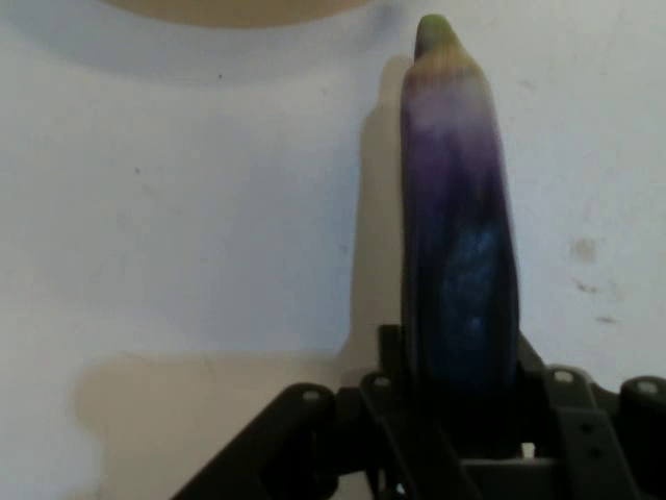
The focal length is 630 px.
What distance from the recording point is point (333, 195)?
235 mm

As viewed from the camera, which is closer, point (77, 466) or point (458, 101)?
point (458, 101)

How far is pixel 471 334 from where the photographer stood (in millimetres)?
145

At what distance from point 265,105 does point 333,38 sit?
1.46 inches

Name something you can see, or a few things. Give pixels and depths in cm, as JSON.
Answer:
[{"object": "eggplant", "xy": [458, 241], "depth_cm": 14.7}]

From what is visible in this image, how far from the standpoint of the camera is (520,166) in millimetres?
238

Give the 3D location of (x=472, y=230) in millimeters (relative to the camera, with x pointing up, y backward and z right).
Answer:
(4, -147, 32)

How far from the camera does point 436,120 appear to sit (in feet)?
0.504

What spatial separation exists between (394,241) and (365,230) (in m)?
0.012

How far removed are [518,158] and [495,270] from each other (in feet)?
0.346

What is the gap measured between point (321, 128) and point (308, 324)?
0.074 metres

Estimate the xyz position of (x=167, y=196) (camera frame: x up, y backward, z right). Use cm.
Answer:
(2.0, -23.4, -6.2)

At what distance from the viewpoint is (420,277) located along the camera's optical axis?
0.491 ft

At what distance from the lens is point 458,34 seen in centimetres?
24.3

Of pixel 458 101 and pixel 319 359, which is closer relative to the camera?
pixel 458 101

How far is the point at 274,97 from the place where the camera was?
0.784ft

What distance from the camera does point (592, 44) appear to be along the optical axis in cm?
24.4
